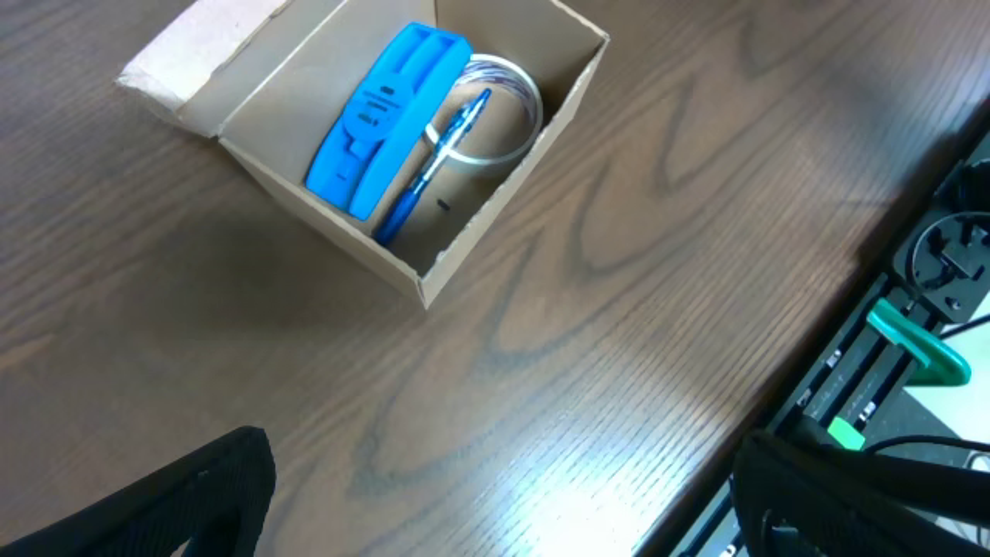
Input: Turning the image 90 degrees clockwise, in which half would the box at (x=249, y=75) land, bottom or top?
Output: Top
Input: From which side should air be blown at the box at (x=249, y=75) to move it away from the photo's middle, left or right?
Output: Right
